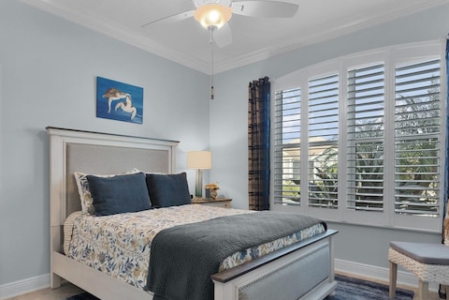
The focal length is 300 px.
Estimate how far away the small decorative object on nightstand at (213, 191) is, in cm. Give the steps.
Edges: (212, 182), (212, 200)
True span ≈ 26.2 cm
Span in pixels = 200 - 182 = 18 px
Depth = focal length * true span / span in pixels = 300 * 26.2 / 18 = 436.7 cm
